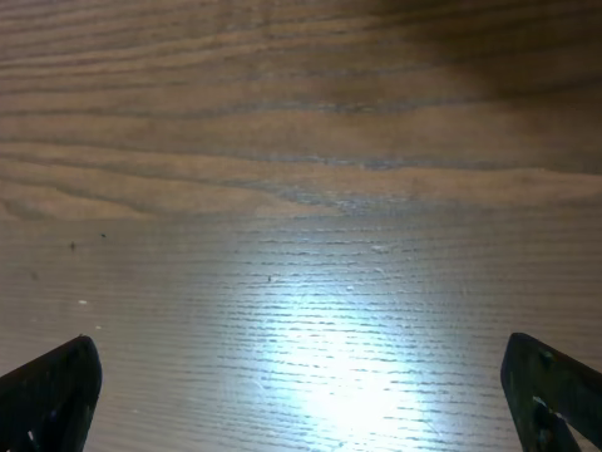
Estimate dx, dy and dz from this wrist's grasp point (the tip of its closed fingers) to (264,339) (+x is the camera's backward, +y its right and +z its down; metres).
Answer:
(-0.126, -0.018, 0.027)

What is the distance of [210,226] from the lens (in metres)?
0.22

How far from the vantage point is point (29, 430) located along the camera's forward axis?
0.237ft

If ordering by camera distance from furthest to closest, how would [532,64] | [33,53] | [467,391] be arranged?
[33,53] → [467,391] → [532,64]

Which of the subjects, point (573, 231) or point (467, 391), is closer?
point (573, 231)

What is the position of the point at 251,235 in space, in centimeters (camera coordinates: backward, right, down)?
(-21.1, -2.6, 0.5)

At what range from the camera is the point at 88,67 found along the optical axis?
0.22 metres

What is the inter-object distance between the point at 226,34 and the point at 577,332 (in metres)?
0.21

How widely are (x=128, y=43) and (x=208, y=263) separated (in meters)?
0.12

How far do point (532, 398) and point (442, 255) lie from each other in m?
0.11

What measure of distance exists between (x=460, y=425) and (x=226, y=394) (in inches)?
4.98

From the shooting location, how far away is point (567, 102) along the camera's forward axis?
167mm

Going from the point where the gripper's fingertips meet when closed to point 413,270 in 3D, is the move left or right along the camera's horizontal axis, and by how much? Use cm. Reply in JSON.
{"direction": "right", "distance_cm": 5.5}

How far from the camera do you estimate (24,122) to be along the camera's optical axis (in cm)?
23.3

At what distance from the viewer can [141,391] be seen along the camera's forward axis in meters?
0.25

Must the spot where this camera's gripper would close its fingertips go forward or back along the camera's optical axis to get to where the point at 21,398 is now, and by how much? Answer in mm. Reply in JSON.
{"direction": "back", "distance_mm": 25}

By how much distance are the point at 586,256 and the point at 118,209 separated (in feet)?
0.77

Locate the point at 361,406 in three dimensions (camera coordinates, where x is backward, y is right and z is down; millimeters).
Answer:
(-214, 32, 95)

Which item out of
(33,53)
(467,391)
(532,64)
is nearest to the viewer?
(532,64)

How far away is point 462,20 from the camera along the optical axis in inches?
6.69

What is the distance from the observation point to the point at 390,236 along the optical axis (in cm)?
19.4

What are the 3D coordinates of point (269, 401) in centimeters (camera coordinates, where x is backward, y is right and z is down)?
(-22.8, -1.8, 9.8)

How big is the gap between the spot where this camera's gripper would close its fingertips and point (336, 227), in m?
0.11

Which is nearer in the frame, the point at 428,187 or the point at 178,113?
the point at 428,187

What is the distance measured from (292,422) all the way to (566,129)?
19.7cm

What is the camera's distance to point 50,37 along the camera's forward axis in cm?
21.8

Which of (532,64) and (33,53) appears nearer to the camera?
(532,64)
